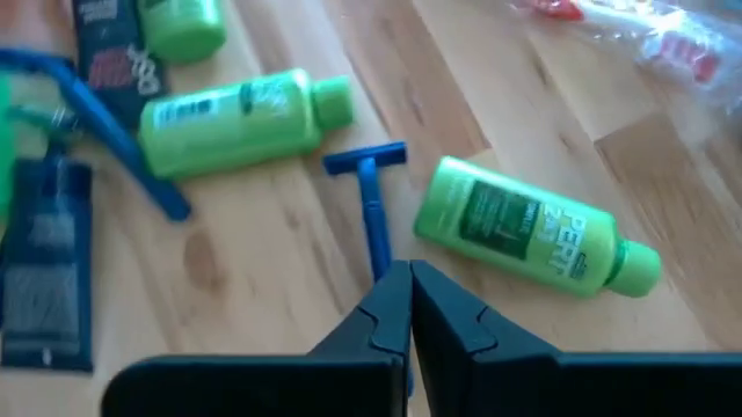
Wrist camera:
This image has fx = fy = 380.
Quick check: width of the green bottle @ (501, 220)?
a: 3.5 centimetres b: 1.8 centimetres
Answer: a
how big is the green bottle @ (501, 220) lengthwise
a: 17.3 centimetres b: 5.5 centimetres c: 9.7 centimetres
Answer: c
